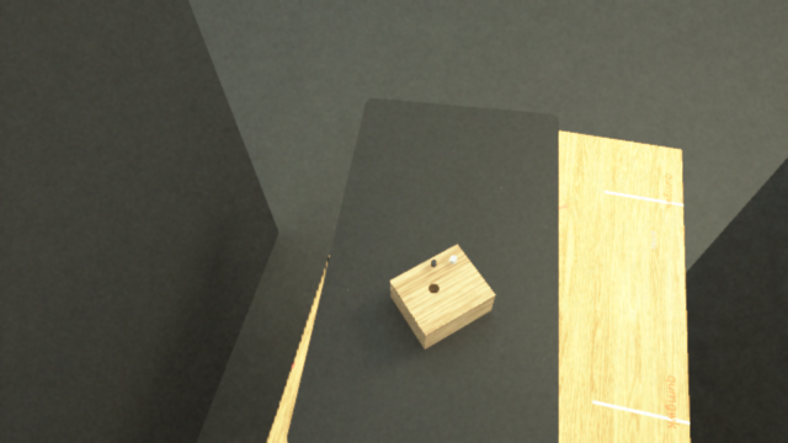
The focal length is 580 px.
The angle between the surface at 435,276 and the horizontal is 0 degrees.
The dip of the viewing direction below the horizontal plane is 58 degrees.
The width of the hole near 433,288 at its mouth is 0.6 in.
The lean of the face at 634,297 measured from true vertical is 90 degrees.
